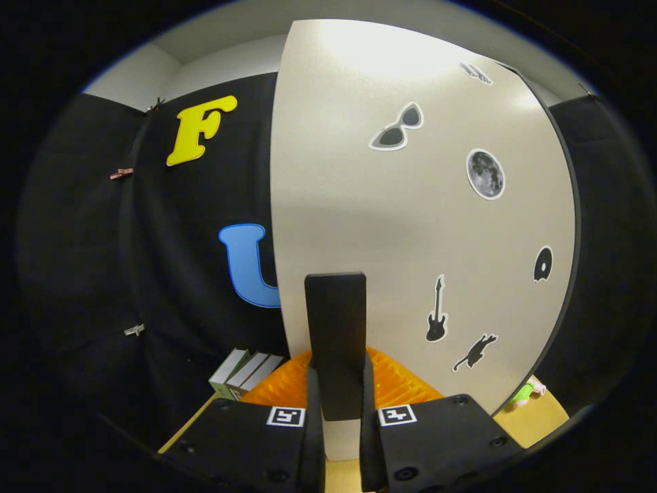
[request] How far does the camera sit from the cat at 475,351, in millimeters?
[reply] Roughly 163 mm
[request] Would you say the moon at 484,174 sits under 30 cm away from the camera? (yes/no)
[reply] Yes
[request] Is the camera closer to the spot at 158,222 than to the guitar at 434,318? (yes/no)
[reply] No
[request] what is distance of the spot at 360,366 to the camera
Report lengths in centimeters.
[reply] Roughly 11.7 cm
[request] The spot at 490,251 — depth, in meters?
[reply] Roughly 0.153 m
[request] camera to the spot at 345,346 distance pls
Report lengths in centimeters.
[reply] Roughly 11.9 cm
